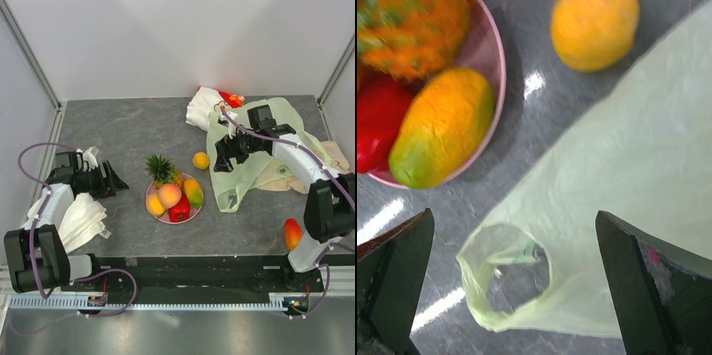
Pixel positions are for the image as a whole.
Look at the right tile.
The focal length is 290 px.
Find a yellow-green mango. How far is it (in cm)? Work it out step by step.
Position in the image: (442, 125)
Opposite edges: (414, 188), (472, 70)
Apparent span = sqrt((472 - 414)^2 + (188 - 70)^2) = 131 px
True span ≈ 10.6 cm
Depth = focal length * true span / apparent span = 290 * 10.6 / 131 = 23.5 cm
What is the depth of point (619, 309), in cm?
11.7
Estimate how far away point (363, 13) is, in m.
0.173
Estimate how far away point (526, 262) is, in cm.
27.8
